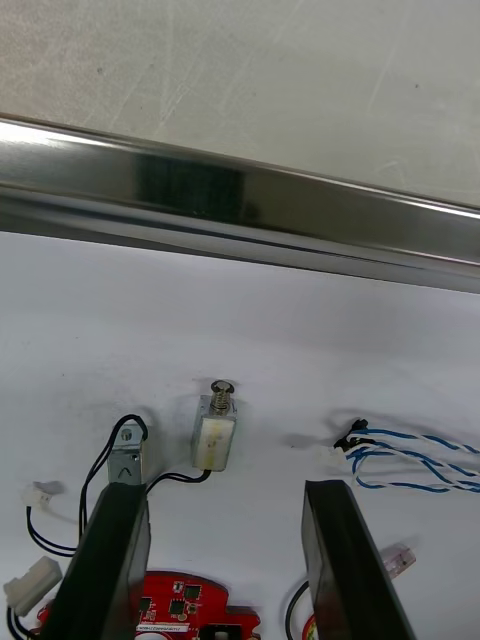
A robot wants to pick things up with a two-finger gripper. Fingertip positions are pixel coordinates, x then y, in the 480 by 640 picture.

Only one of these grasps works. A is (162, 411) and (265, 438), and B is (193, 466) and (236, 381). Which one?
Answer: A

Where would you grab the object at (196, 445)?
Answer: [[160, 419], [265, 432]]

